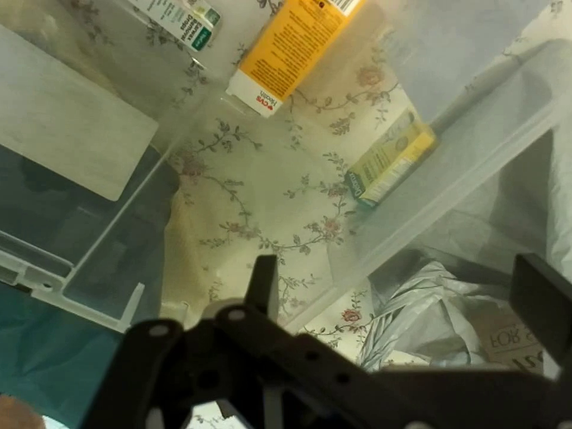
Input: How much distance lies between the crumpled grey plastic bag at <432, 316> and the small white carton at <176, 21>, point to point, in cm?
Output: They're about 33.1 centimeters apart.
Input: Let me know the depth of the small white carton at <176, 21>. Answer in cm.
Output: Close to 36.3 centimeters.
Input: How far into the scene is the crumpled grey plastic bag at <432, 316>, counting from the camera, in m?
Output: 0.380 meters.
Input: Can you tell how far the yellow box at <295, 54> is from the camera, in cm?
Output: Depth: 37.7 centimeters.
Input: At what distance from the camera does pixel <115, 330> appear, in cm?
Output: Around 28.8 centimeters.
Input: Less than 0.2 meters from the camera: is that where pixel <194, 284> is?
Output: no
